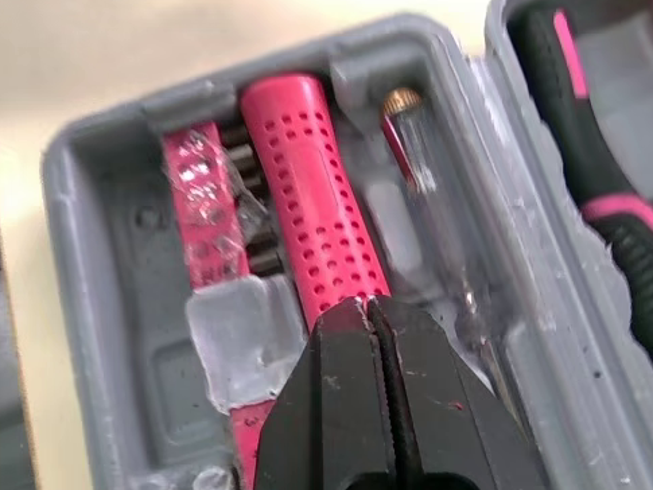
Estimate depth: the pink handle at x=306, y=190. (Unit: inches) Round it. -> The depth is 6 inches.
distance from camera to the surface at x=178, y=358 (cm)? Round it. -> 14 centimetres, roughly.
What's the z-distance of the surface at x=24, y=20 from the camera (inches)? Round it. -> 7 inches.
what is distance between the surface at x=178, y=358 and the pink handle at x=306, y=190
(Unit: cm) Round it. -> Close to 6 centimetres.
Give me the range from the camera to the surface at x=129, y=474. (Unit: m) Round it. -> Around 0.13 metres.
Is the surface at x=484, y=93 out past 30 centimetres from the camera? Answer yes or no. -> no
